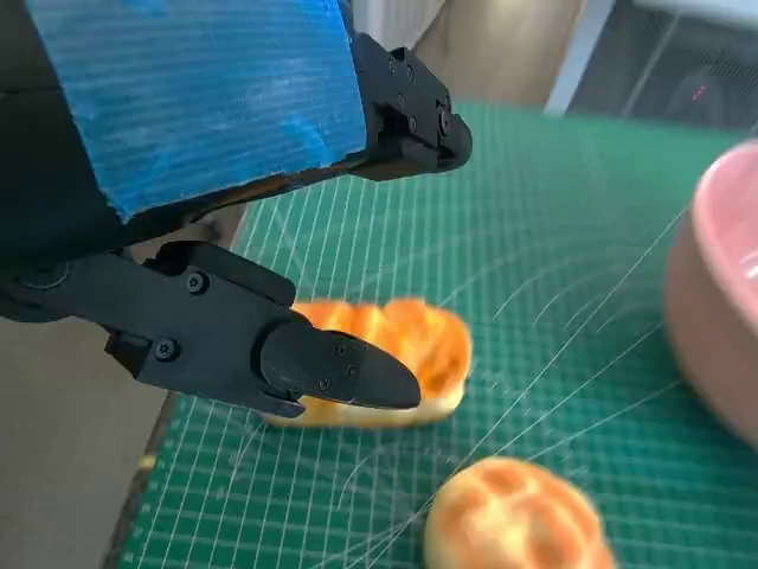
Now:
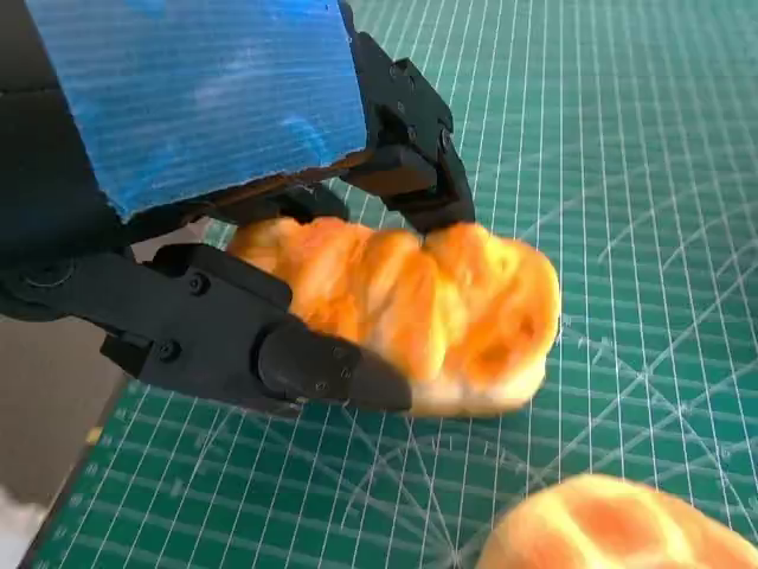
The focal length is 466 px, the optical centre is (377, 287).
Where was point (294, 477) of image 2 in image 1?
[303, 477]
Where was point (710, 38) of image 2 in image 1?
[564, 152]
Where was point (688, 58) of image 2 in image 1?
[551, 167]
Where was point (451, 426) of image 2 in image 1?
[405, 436]
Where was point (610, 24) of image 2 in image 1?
[499, 137]
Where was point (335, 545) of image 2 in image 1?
[336, 519]
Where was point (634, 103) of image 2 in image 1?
[511, 201]
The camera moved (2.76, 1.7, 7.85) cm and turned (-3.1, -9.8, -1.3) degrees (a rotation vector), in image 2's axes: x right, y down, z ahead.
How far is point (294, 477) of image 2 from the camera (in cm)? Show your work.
In image 1: (303, 477)
Lens distortion: small
Without the rotation = (303, 477) rotated by (3.1, 9.8, 1.3) degrees = (380, 445)
Disparity in x = 380 - 294 = 86 px
Pixels from centre = 380 - 377 = 3 px
Depth = (focal length × move right - pixels from centre × move ahead) / disparity = (466 × 2.76 - 3 × 7.85) / 86 = (1286.16 - 23.55) / 86 = 1262.61 / 86 = 14.7 cm
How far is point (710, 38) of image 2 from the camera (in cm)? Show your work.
In image 1: (564, 152)
Lens distortion: small
Without the rotation = (564, 152) rotated by (3.1, 9.8, 1.3) degrees = (673, 116)
Disparity in y = 116 - 38 = 78 px
Pixels from centre = 116 - 287 = -171 px
Depth = (focal length × move down - pixels from centre × move ahead) / disparity = (466 × 1.7 - (-171) × 7.85) / 78 = (792.2 - (-1342.35)) / 78 = 2134.55 / 78 = 27.4 cm
